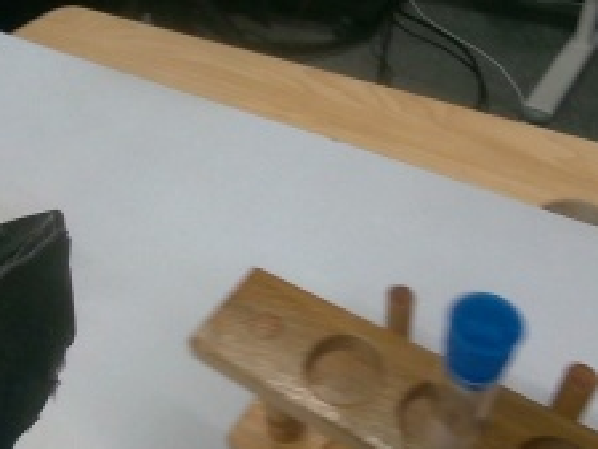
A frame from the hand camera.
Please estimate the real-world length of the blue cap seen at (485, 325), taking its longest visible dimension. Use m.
0.021 m
